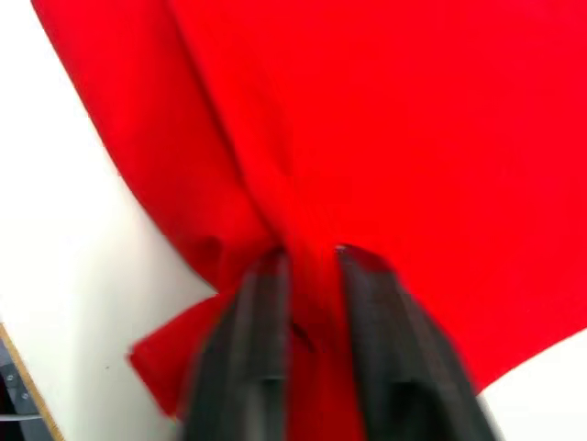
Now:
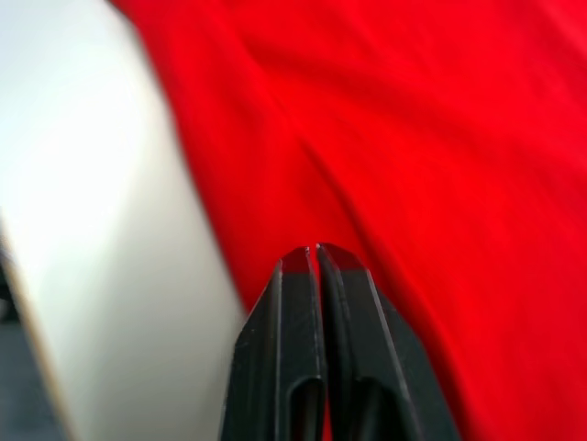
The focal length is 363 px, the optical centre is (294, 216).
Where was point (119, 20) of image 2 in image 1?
out of view
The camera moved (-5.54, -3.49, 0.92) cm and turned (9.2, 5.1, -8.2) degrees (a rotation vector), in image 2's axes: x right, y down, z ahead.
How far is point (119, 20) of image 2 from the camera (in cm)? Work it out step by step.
Match in image 1: out of view, so can't triangulate
Depth ≈ 17.2 cm
